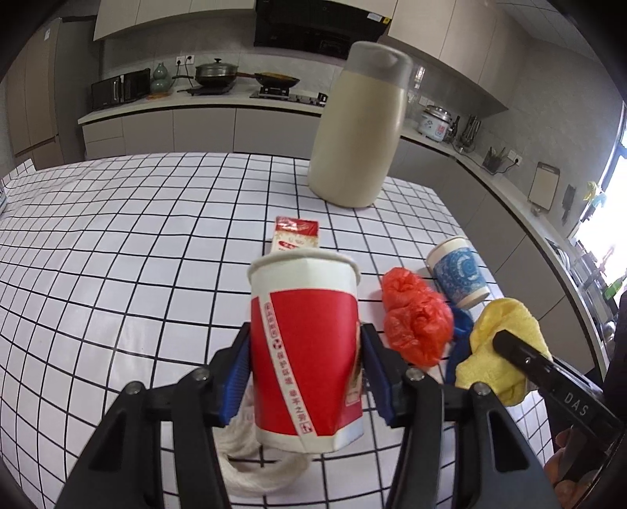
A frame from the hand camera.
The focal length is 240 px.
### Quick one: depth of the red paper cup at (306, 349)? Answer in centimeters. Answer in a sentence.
Seen from the camera, the red paper cup at (306, 349) lies at a depth of 8.6 cm.

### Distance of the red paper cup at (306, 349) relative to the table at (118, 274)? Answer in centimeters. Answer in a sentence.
The Euclidean distance from the table at (118, 274) to the red paper cup at (306, 349) measures 24.2 cm.

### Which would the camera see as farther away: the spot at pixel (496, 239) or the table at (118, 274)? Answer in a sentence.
Of the spot at pixel (496, 239) and the table at (118, 274), the more distant from the viewpoint is the spot at pixel (496, 239).

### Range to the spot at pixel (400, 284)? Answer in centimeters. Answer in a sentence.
From where the picture was taken, the spot at pixel (400, 284) is about 22.6 cm away.

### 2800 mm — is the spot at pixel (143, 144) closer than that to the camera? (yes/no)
Yes.

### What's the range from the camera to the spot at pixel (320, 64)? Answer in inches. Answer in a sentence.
The z-distance from the camera to the spot at pixel (320, 64) is 55.3 in.

